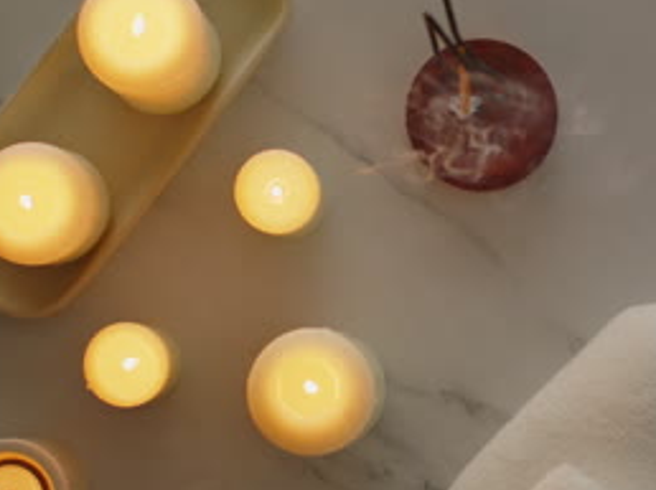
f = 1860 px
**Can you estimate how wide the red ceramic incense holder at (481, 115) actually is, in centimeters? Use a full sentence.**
A gripper closing on the red ceramic incense holder at (481, 115) needs an opening of about 8.6 centimeters.

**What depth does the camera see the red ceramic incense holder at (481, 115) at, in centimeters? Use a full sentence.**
The red ceramic incense holder at (481, 115) sits 106.4 centimeters from the camera.

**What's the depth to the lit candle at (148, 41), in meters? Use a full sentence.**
Measured from the camera, the lit candle at (148, 41) is 1.005 meters away.

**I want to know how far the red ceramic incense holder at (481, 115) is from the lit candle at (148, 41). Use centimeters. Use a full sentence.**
In the real scene, the red ceramic incense holder at (481, 115) and the lit candle at (148, 41) are separated by 19.1 centimeters, point to point.

